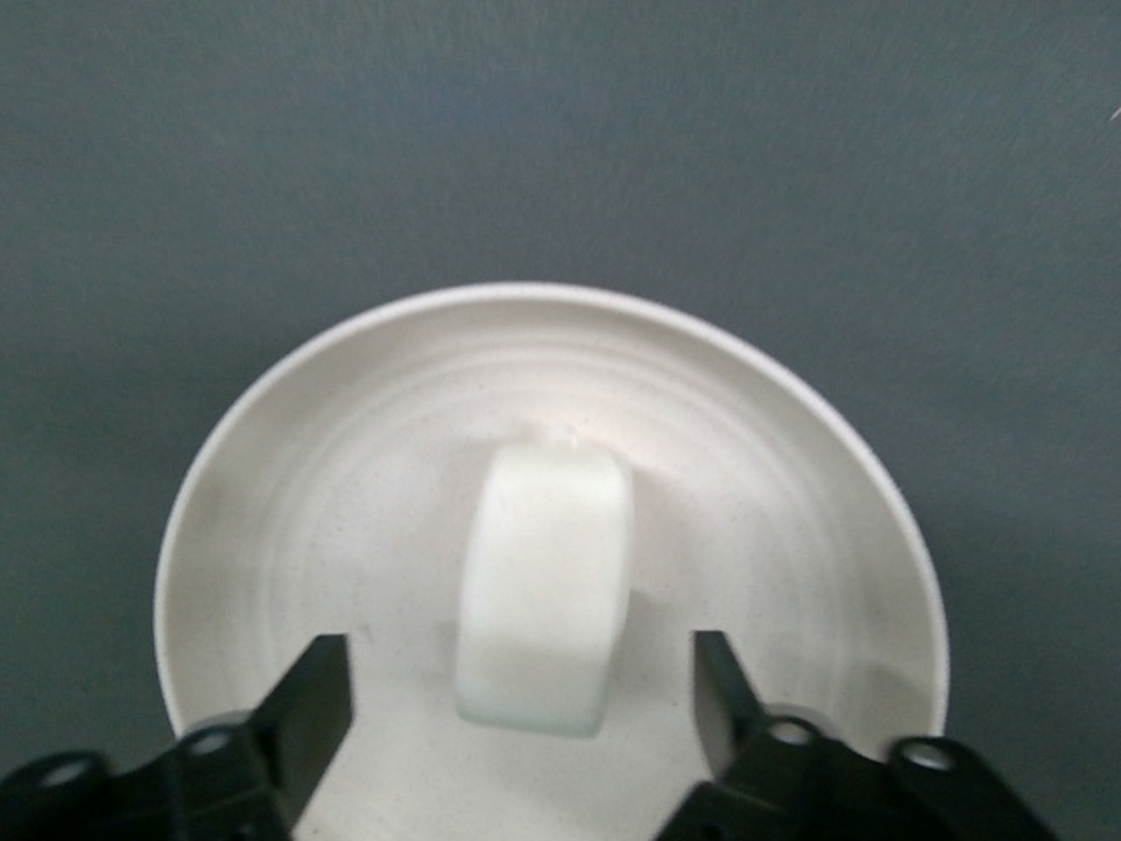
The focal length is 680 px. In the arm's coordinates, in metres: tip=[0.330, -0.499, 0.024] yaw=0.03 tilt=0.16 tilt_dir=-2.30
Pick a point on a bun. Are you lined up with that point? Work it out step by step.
Bun: at (543, 586)
Where the gripper would land: (523, 684)
Error right in the image ≈ 0.007 m
Error up in the image ≈ 0.027 m
Image right, in the arm's axes = (cos(yaw), sin(yaw)) = (cos(0.03), sin(0.03)) = (1.000, 0.030)
Image up, in the arm's axes = (-sin(yaw), cos(yaw)) = (-0.030, 1.000)
Move = error right × image right + error up × image up = 0.007 × (1.000, 0.030) + 0.027 × (-0.030, 1.000) = (0.006, 0.027) m
Target = tip + move = (0.330, -0.499) + (0.006, 0.027) = (0.336, -0.472) m
Length of the move = √(0.006² + 0.027²) = 0.028 m
Lined up (within 0.02 m)? 0.028 ≥ 0.02, so no
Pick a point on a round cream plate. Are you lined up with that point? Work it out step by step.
Round cream plate: at (316, 375)
Where the gripper would land: (523, 684)
Error right in the image ≈ -0.050 m
Error up in the image ≈ 0.074 m
Image right, in the arm's axes = (cos(yaw), sin(yaw)) = (cos(0.03), sin(0.03)) = (1.000, 0.030)
Image up, in the arm's axes = (-sin(yaw), cos(yaw)) = (-0.030, 1.000)
Move = error right × image right + error up × image up = -0.050 × (1.000, 0.030) + 0.074 × (-0.030, 1.000) = (-0.052, 0.072) m
Target = tip + move = (0.330, -0.499) + (-0.052, 0.072) = (0.278, -0.427) m
Length of the move = √((-0.052)² + 0.072²) = 0.089 m
Lined up (within 0.02 m)? 0.089 ≥ 0.02, so no
